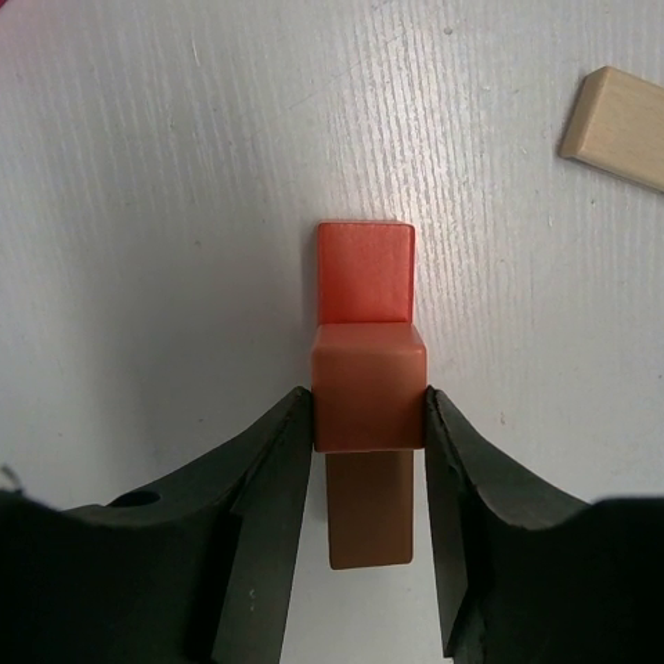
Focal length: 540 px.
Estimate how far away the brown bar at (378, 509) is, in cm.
18.4
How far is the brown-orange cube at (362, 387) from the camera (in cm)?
14.5
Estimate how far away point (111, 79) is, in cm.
17.0
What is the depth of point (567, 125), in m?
0.19
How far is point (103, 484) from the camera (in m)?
0.20
